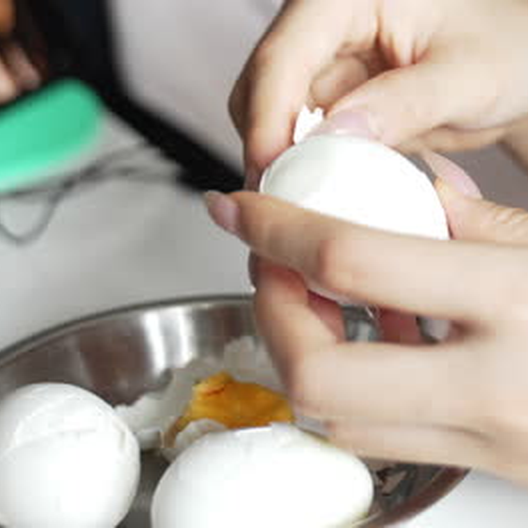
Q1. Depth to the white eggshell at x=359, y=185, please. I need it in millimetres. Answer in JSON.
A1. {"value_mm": 407}

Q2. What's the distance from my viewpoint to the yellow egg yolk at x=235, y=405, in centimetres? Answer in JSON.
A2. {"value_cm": 46.7}

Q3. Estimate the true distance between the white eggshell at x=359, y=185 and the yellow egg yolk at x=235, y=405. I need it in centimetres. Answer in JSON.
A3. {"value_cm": 9.3}

